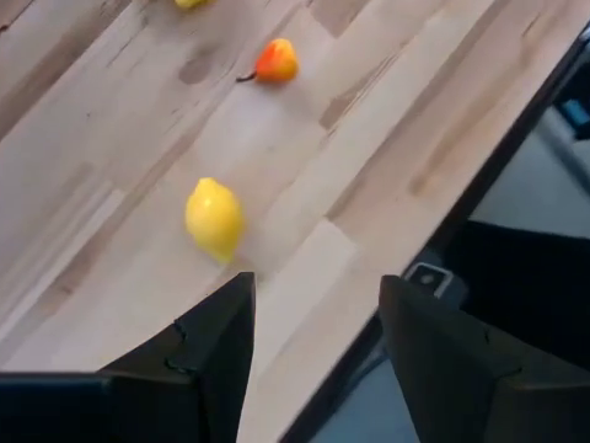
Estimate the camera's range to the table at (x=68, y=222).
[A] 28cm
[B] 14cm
A

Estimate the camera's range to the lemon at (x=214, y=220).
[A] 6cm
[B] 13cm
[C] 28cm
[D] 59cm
C

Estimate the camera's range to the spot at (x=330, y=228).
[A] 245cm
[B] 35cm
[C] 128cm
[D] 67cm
B

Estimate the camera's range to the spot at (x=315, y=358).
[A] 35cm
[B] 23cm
A

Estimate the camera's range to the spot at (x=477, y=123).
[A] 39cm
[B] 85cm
A

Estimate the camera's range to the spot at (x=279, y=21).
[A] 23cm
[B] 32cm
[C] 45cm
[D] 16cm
B

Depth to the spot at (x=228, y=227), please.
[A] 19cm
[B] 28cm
B

